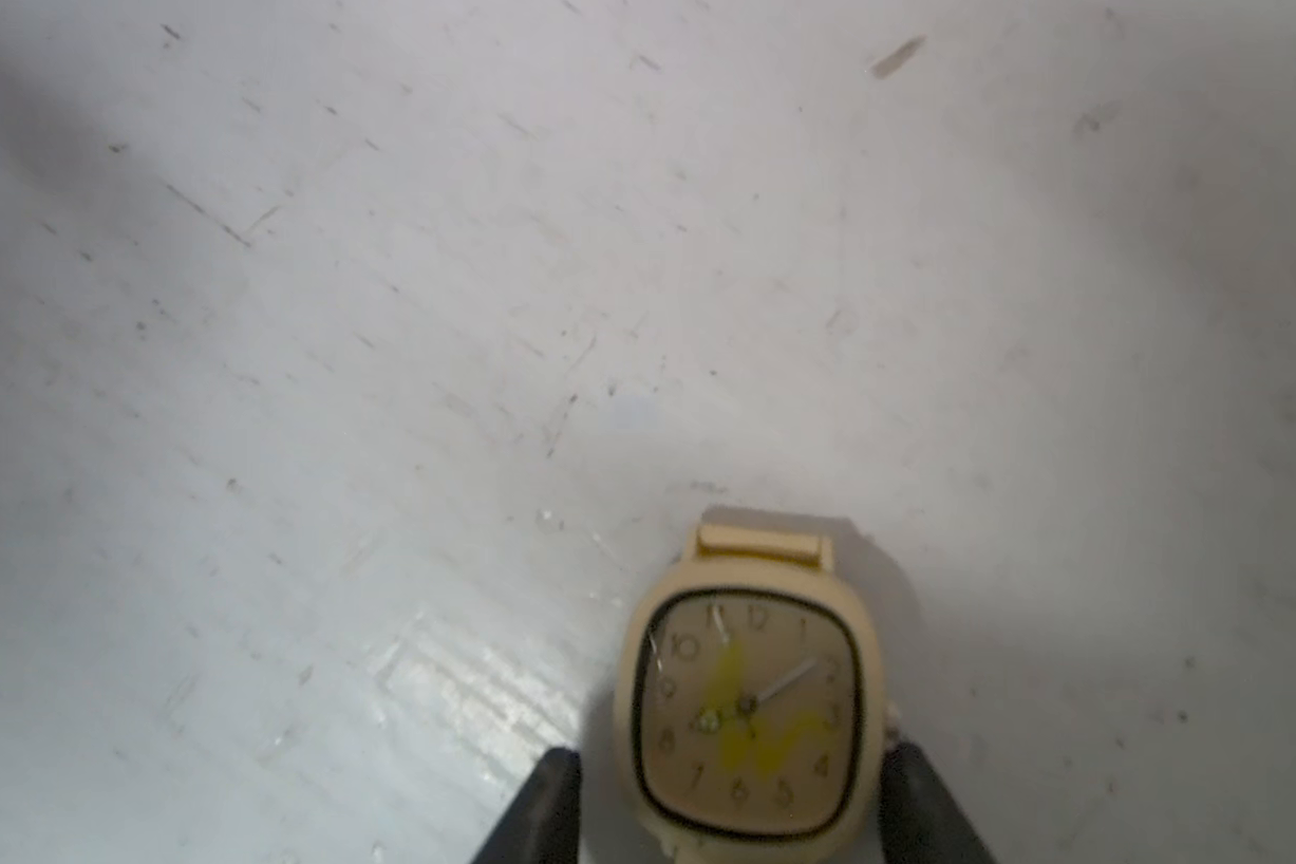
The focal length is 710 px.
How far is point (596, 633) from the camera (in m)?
0.098
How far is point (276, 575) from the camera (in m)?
0.100
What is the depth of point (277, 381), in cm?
10.1
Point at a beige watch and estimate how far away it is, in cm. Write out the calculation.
Location: (750, 700)
Endpoints: (622, 772), (878, 772)
Size in the image = 878 − 622 = 256 px
Actual size ≈ 3.1 cm
Distance = focal length × actual size / size in the image = 710 × 3.1 / 256 = 8.6 cm
